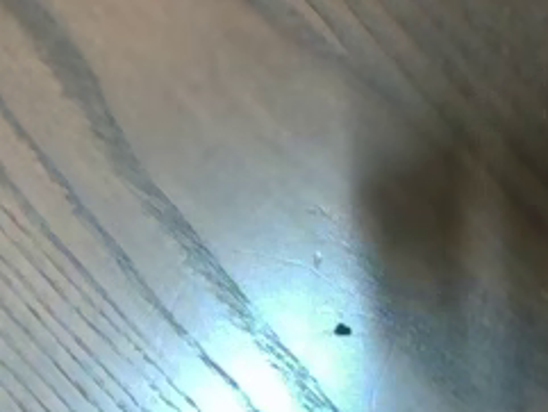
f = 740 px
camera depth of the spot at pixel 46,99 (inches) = 8.6
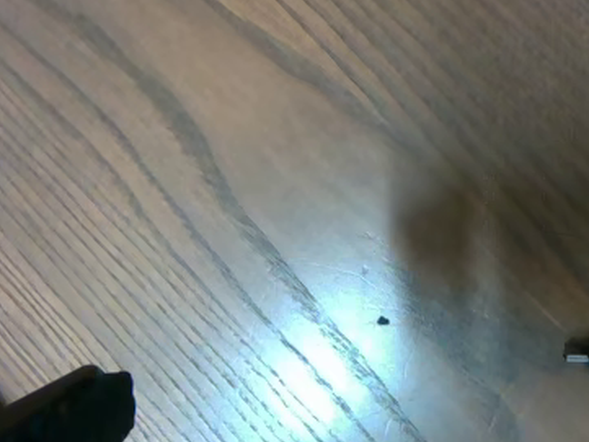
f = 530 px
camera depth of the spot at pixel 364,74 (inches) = 7.7
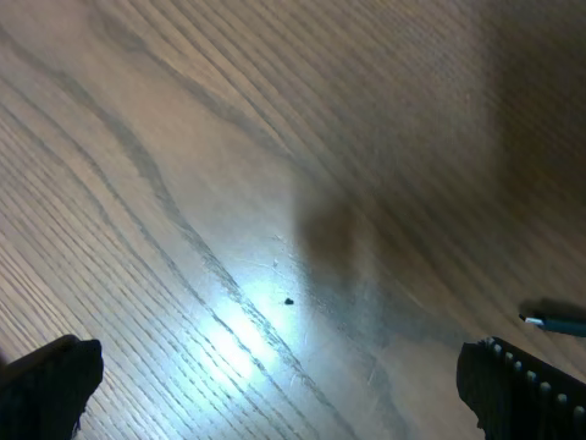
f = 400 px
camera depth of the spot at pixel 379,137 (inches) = 7.4
